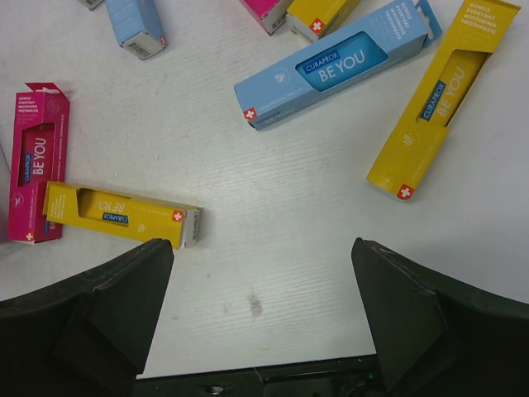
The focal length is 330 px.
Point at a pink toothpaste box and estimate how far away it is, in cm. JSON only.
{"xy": [269, 12], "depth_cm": 28.0}
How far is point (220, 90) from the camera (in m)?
0.324
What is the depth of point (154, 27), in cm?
32.4
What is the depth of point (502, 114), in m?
0.262
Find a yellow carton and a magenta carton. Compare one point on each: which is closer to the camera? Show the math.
Yellow carton: at (480, 25), depth ≈ 23.7 cm
Magenta carton: at (43, 107), depth ≈ 33.8 cm
Comparison: 23.7 < 33.8
Closer: yellow carton
